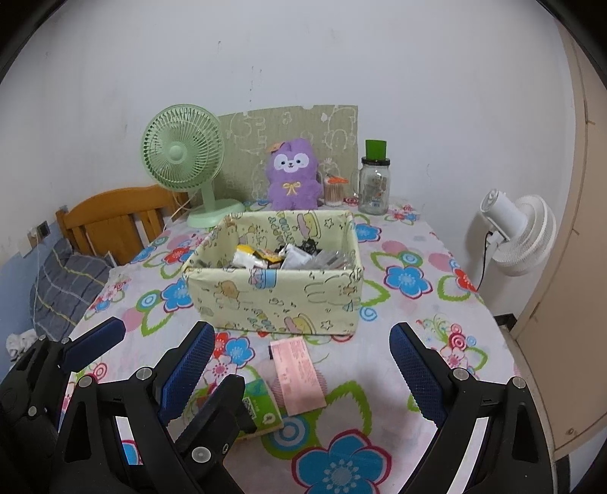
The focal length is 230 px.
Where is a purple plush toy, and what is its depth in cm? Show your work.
Pixel: (291, 167)
Endpoints: (267, 177), (316, 173)
Size in pixels = sqrt((316 - 267)**2 + (177 - 173)**2) = 49 px
True size ~ 12.6 cm
Distance from the camera = focal length * true size / size in pixels = 230 * 12.6 / 49 = 59.1 cm
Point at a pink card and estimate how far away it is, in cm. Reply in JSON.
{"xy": [302, 393], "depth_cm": 20.6}
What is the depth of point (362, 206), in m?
0.57
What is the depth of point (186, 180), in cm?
47.1
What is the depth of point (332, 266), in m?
0.24
